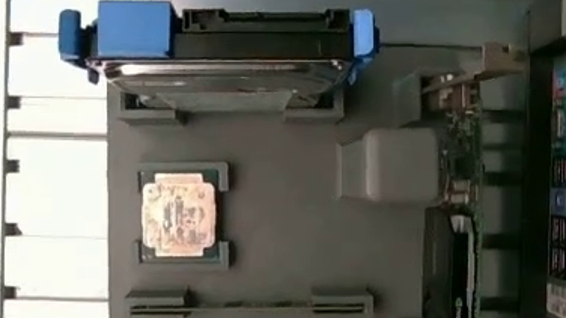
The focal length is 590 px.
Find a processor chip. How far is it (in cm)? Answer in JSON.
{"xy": [176, 199], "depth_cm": 35.0}
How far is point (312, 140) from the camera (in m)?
0.36
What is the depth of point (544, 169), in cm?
35.6
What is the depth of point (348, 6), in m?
0.37
